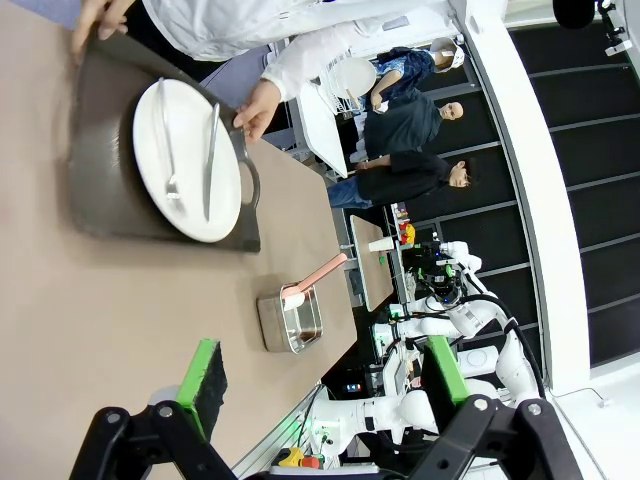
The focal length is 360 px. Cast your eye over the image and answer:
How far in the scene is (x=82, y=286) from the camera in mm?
306

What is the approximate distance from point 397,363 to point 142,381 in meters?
2.27

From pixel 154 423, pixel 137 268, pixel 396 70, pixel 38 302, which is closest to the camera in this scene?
pixel 154 423

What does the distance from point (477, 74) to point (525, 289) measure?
2.27 metres

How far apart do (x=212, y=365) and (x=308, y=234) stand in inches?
34.00

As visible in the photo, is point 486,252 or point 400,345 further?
point 486,252

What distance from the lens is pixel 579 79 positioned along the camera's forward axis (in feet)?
8.99

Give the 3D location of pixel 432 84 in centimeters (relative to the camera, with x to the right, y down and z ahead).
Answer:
(119.4, -169.7, 345.5)

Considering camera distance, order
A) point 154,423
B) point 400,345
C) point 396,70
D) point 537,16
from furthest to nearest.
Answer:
point 537,16, point 400,345, point 396,70, point 154,423

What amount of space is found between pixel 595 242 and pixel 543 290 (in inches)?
28.66

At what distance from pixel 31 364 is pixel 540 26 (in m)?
4.39

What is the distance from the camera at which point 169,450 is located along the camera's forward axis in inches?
3.44

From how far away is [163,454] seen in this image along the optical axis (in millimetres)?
95

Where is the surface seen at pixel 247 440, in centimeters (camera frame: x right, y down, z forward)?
(-11.1, 30.1, 49.9)

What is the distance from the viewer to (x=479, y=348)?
411.4 centimetres

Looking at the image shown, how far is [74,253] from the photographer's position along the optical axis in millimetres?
304

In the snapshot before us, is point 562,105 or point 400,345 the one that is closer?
point 400,345

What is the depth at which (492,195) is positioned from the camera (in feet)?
10.98

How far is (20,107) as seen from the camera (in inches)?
9.87

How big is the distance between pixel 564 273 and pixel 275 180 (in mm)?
3214

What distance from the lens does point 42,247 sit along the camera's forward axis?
0.27 meters

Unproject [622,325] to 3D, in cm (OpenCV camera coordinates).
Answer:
(306.1, 80.9, 268.6)
